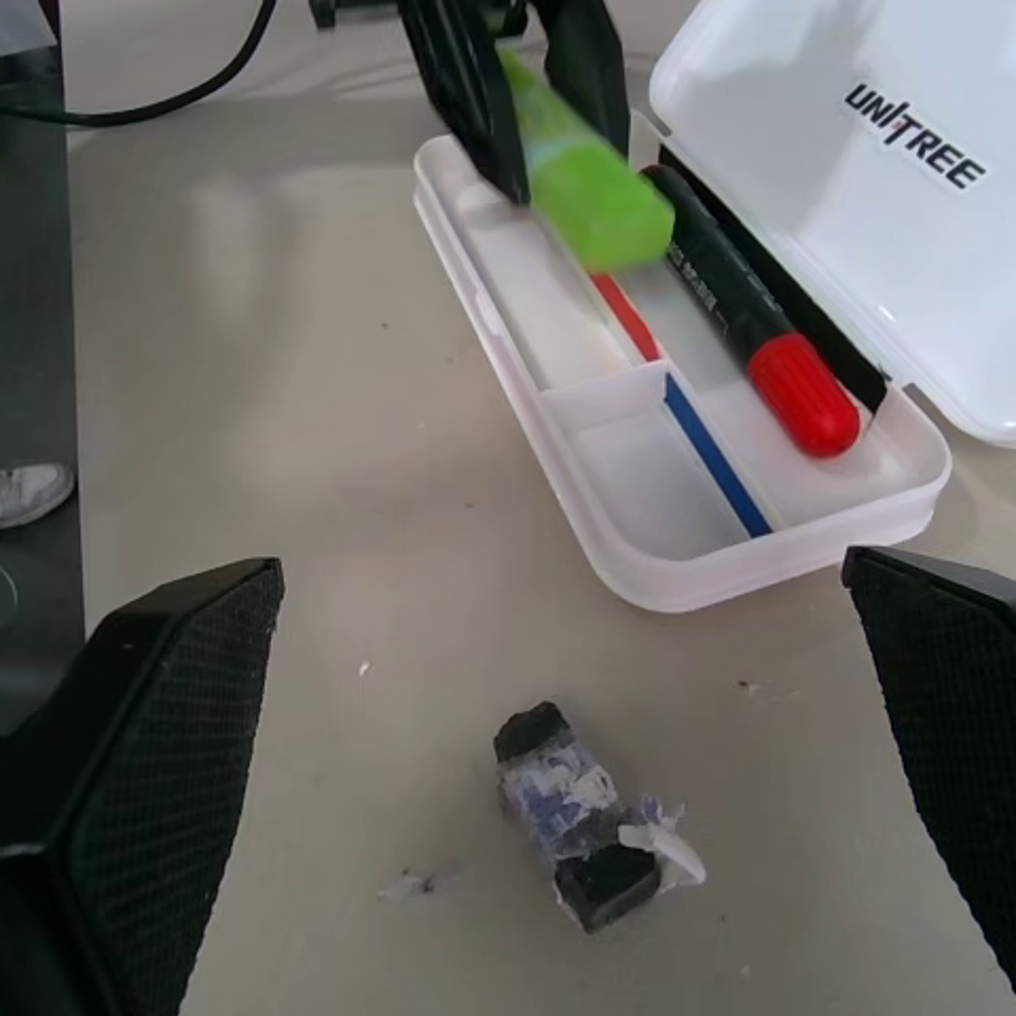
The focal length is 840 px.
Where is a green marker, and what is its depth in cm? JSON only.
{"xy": [581, 172], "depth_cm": 23.7}
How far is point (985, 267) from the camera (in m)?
0.230
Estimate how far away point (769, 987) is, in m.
0.146
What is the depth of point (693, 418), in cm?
22.5
